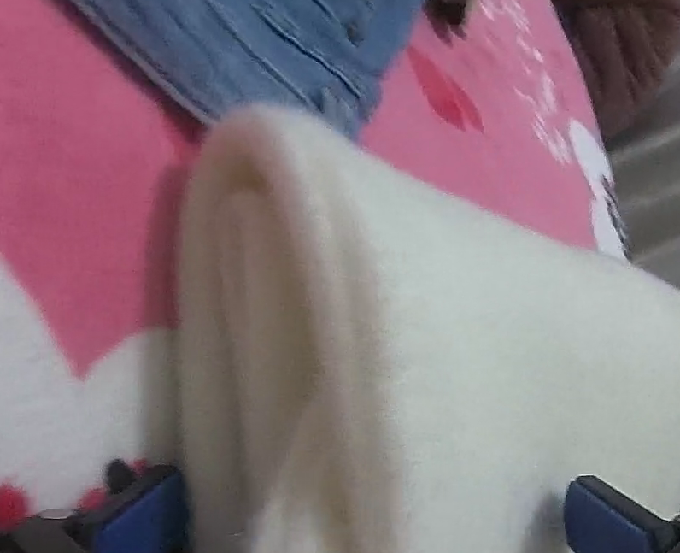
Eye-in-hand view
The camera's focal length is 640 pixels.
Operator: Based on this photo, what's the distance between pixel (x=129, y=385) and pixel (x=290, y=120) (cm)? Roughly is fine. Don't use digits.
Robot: seven centimetres
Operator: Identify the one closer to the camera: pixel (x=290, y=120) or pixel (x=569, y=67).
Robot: pixel (x=290, y=120)
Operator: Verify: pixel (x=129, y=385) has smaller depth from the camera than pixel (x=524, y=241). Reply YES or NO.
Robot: YES
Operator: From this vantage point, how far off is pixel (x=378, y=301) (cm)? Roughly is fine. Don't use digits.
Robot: twelve centimetres
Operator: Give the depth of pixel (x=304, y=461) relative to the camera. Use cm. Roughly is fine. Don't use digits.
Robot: eleven centimetres
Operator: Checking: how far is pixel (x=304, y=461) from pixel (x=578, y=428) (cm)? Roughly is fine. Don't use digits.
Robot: eight centimetres
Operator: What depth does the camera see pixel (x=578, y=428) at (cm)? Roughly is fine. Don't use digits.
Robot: fifteen centimetres
